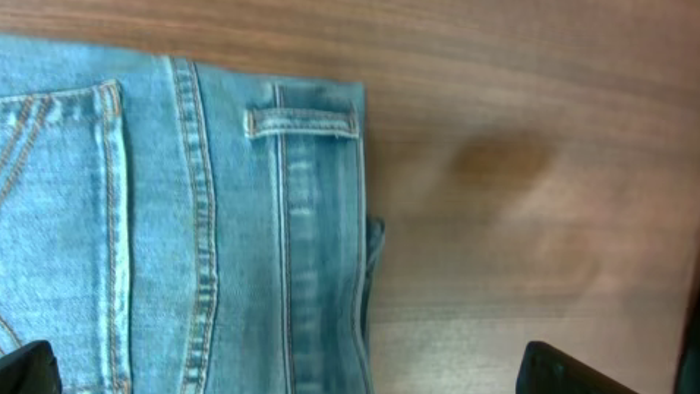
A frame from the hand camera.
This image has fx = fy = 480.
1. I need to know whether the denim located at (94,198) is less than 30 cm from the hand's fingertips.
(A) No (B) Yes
(B) Yes
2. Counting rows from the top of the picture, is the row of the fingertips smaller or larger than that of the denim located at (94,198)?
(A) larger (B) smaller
(A) larger
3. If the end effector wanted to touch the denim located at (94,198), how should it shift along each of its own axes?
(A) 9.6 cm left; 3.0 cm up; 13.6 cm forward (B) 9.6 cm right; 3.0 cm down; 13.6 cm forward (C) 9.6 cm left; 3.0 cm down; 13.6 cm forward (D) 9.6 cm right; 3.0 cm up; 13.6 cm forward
(C) 9.6 cm left; 3.0 cm down; 13.6 cm forward
